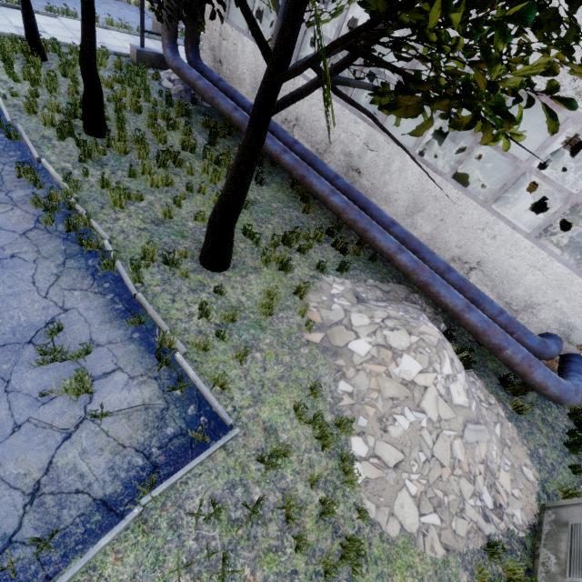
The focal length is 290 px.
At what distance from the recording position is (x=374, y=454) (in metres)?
5.19

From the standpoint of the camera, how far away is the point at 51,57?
33.4 ft

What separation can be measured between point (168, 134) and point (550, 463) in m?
13.9

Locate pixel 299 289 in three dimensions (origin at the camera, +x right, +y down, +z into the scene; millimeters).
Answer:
(205, -32, 6902)

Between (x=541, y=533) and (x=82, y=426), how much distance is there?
26.3ft

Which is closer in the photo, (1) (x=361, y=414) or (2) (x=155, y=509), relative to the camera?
(2) (x=155, y=509)

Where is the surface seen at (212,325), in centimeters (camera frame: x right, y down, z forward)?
(-155, 67, 573)

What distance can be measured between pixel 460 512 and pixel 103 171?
1067cm

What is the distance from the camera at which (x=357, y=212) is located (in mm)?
8258

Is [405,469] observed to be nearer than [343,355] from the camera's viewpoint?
Yes

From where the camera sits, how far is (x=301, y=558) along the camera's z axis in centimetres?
394

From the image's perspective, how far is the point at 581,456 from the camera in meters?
7.10

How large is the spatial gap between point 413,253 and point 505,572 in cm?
677

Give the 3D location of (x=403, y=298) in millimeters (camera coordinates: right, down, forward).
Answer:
(3305, 227, 8562)

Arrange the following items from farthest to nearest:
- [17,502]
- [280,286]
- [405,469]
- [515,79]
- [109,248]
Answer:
[280,286] → [109,248] → [405,469] → [17,502] → [515,79]

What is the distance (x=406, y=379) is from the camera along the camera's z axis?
18.6 feet

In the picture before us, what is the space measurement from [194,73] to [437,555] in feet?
48.5

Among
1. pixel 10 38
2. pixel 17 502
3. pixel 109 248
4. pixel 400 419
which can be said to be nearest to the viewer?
pixel 17 502

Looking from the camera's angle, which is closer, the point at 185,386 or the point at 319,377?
the point at 185,386

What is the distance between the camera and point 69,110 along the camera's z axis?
8.16 metres

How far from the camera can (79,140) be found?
7.24 m

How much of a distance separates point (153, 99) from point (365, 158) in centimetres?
826

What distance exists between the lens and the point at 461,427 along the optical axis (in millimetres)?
5824
